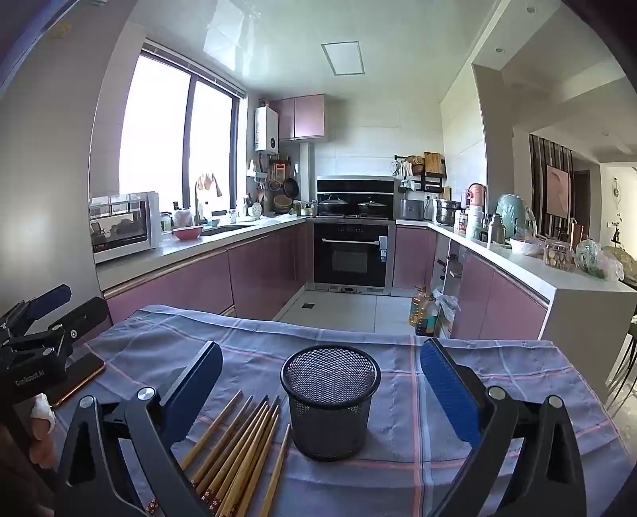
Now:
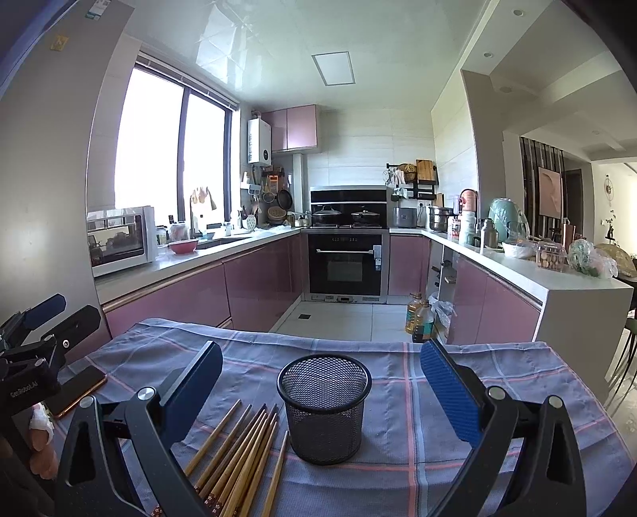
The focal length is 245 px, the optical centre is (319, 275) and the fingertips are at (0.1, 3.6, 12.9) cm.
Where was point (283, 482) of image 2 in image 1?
[283, 478]
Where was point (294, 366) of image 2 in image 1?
[298, 357]
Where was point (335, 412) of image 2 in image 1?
[341, 407]
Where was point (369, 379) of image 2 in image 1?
[378, 373]
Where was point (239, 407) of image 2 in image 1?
[240, 398]
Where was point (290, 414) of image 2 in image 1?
[293, 407]
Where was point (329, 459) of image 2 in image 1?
[332, 456]
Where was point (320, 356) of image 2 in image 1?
[326, 347]
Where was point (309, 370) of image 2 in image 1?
[315, 361]
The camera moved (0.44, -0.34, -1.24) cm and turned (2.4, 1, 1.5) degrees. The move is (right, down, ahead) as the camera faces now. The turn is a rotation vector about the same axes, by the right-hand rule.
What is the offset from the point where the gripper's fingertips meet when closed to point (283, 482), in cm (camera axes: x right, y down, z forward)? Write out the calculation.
In image 1: (283, 478)
Lens distortion: too large to triangulate
Depth by eye ≈ 17.3 cm
Right of the camera ≈ -3.6 cm
Down from the camera ≈ 20.2 cm
Offset = (right, down, depth) - fingertips = (-3.6, 20.2, 17.3) - (0.1, 3.6, 12.9) = (-3.7, 16.6, 4.4) cm
Between the fingers? no
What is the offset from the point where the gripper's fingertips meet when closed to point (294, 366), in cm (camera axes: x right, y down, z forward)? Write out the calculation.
In image 1: (298, 357)
Lens distortion: small
Without the rotation = (298, 357) rotated by (-2.4, -1, -1.5) degrees = (296, 369)
Parallax in y = 369 - 366 = 3 px, too small to triangulate
Depth by eye ≈ 23.5 cm
Right of the camera ≈ -2.6 cm
Down from the camera ≈ 9.2 cm
Offset = (right, down, depth) - fingertips = (-2.6, 9.2, 23.5) - (0.1, 3.6, 12.9) = (-2.7, 5.6, 10.6) cm
Between the fingers? no
